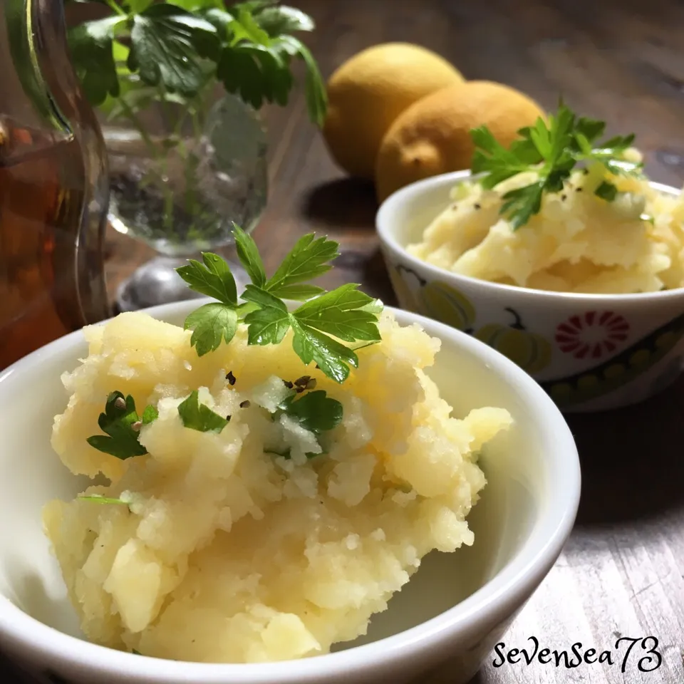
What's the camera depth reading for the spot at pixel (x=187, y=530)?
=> Its depth is about 25.1 centimetres.
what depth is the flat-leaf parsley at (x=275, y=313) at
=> 27.1 centimetres.
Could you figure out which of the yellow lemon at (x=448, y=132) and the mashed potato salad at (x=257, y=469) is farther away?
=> The yellow lemon is further away.
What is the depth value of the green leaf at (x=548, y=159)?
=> Roughly 35.5 centimetres.
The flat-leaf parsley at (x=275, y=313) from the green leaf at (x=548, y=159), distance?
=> I get 12.6 centimetres.
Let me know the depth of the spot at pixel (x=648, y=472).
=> Roughly 32.5 centimetres from the viewpoint.
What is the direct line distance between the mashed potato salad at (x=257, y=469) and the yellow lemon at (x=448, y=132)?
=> Estimated: 20.7 centimetres.
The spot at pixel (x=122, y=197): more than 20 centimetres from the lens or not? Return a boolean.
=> true
